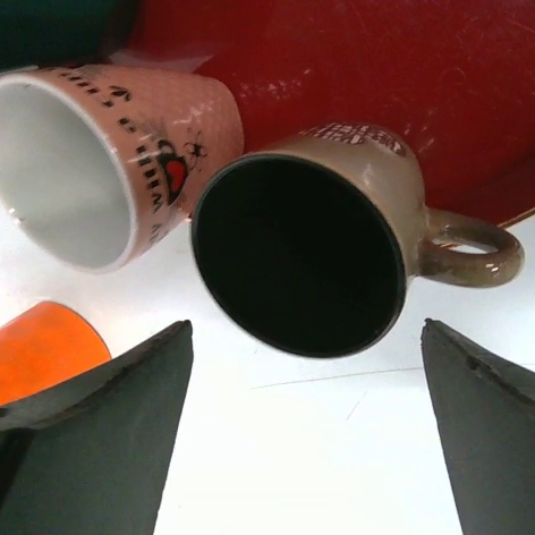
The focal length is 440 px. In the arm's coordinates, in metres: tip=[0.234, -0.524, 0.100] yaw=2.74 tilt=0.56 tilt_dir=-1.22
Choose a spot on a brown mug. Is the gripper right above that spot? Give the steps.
Brown mug: at (299, 255)
Spot straight below the gripper: (307, 328)
Gap right in the picture ≈ -0.011 m
Gap up in the picture ≈ 0.017 m
Picture right, in the arm's axes = (cos(yaw), sin(yaw)) = (cos(2.74), sin(2.74)) = (-0.920, 0.391)
Picture up, in the arm's axes = (-sin(yaw), cos(yaw)) = (-0.391, -0.920)
Move = gap right × picture right + gap up × picture up = -0.011 × (-0.920, 0.391) + 0.017 × (-0.391, -0.920) = (0.003, -0.020) m
Target = tip + move = (0.234, -0.524) + (0.003, -0.020) = (0.237, -0.544) m
Distance to move = √(0.003² + (-0.020)²) = 0.02022 m
Lined up (within 0.02 m)? 0.02022 ≥ 0.02, so no
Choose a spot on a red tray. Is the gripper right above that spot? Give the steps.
Red tray: at (491, 92)
Spot straight below the gripper: (307, 328)
Gap right in the picture ≈ 0.042 m
Gap up in the picture ≈ 0.069 m
Picture right, in the arm's axes = (cos(yaw), sin(yaw)) = (cos(2.74), sin(2.74)) = (-0.920, 0.391)
Picture up, in the arm's axes = (-sin(yaw), cos(yaw)) = (-0.391, -0.920)
Move = gap right × picture right + gap up × picture up = 0.042 × (-0.920, 0.391) + 0.069 × (-0.391, -0.920) = (-0.066, -0.047) m
Target = tip + move = (0.234, -0.524) + (-0.066, -0.047) = (0.168, -0.571) m
Distance to move = √((-0.066)² + (-0.047)²) = 0.081 m
Lined up (within 0.02 m)? 0.081 ≥ 0.02, so no
